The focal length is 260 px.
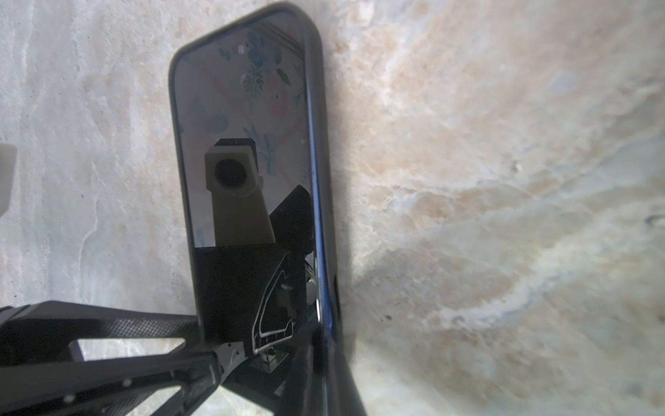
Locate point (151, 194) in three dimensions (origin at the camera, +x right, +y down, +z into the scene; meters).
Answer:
(-0.102, -0.007, 0.141)

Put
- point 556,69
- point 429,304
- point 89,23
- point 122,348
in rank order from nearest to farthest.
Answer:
point 556,69, point 429,304, point 89,23, point 122,348

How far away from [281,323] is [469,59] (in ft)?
0.357

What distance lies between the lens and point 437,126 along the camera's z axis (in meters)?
0.084

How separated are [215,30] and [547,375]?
6.51 inches

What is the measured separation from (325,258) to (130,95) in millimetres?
137

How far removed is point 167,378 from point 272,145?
94 mm

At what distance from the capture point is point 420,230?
91mm

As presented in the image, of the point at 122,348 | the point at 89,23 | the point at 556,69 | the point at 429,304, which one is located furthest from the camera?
the point at 122,348

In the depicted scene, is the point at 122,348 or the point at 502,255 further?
the point at 122,348

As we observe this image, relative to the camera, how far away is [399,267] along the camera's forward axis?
0.095 m

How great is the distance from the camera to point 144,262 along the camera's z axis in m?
0.153

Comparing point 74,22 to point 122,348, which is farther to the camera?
point 122,348

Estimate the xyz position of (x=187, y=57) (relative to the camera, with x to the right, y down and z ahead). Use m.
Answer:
(-0.062, -0.060, 0.108)

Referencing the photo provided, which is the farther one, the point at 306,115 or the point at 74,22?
the point at 74,22

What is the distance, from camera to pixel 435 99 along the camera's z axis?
83 mm

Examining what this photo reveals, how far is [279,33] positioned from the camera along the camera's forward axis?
3.65 inches

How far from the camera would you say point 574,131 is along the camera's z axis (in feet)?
0.238

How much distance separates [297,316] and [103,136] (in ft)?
0.513

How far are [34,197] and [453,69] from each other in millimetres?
303

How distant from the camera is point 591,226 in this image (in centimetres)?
7.4

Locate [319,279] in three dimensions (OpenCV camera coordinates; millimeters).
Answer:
(-5, 25, 98)

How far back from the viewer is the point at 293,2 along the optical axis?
9.5cm
